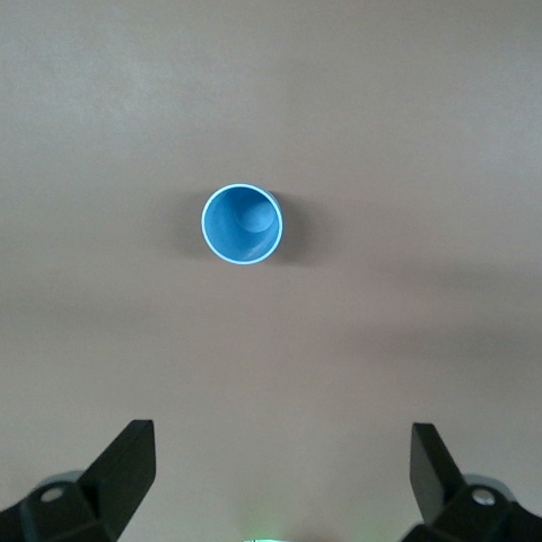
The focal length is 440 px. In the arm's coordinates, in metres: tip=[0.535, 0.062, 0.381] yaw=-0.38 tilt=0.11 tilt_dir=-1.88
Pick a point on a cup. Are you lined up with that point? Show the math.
Cup: at (243, 224)
Going straight down, the gripper lands at: (301, 251)
Gap right in the image ~ -0.069 m
Gap up in the image ~ 0.034 m
Image right, in the arm's axes = (cos(yaw), sin(yaw)) = (cos(-0.38), sin(-0.38)) = (0.929, -0.371)
Image up, in the arm's axes = (-sin(yaw), cos(yaw)) = (0.371, 0.929)
Move = gap right * image right + gap up * image up = -0.069 * (0.929, -0.371) + 0.034 * (0.371, 0.929) = (-0.051, 0.057) m
Target = tip + move = (0.535, 0.062) + (-0.051, 0.057) = (0.484, 0.119) m
Distance to move = sqrt((-0.051)**2 + 0.057**2) = 0.076 m
Lined up (within 0.02 m)? 0.076 >= 0.02, so no
